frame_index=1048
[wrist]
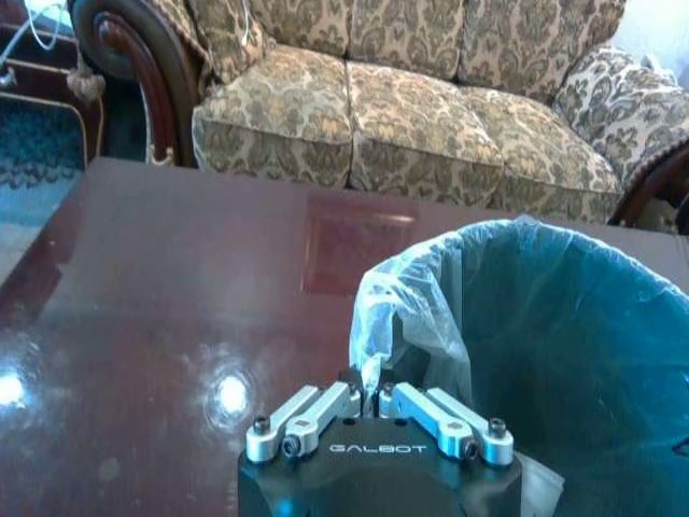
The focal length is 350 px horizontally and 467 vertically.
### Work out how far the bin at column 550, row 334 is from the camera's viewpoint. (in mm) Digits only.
303

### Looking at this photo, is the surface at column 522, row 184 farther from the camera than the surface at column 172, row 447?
yep

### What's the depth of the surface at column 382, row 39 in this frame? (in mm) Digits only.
1553

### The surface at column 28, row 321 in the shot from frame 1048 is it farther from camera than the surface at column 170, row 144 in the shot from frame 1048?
nope

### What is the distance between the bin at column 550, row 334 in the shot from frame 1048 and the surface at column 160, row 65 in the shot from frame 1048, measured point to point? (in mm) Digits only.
1175

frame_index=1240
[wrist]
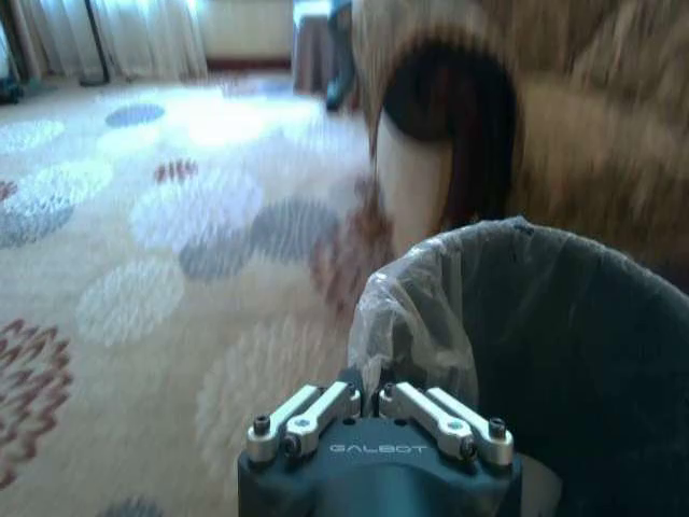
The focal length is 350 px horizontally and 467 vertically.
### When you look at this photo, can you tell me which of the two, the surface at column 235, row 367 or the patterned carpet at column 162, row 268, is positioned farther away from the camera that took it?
patterned carpet at column 162, row 268

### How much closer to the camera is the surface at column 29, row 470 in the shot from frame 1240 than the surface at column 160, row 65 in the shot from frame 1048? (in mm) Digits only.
308

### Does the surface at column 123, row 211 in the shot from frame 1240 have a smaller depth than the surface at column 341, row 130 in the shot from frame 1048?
nope

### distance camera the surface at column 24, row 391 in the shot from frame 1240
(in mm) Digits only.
882

